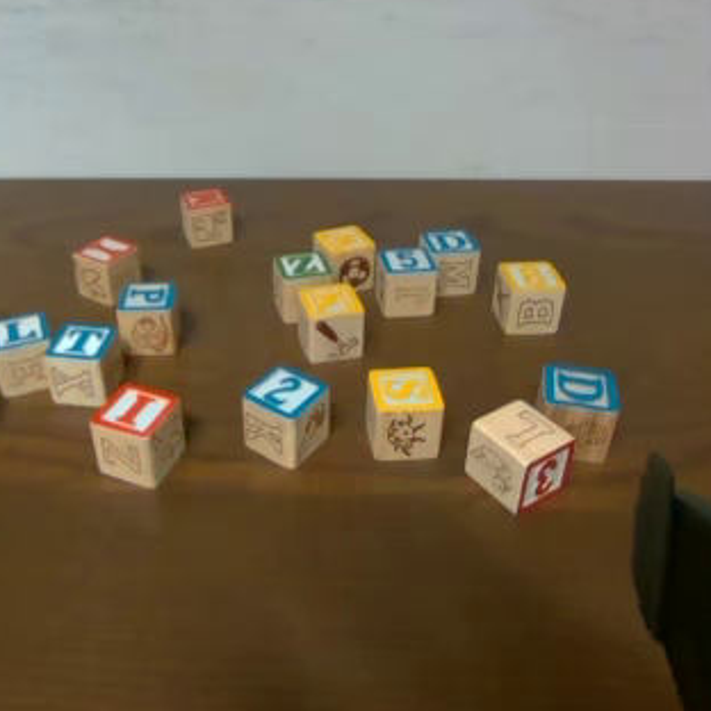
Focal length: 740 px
What depth would a depth sensor at the camera report for the yellow-topped cube near (529, 292)? (in inches)
Answer:
15.9
Quick check: the butterfly cube near (288, 397) wider than 0.89in? Return a boolean.
Answer:
true
Tell me the width of the yellow-topped cube near (529, 292) in the real world. (in inches)
Answer:
1.5
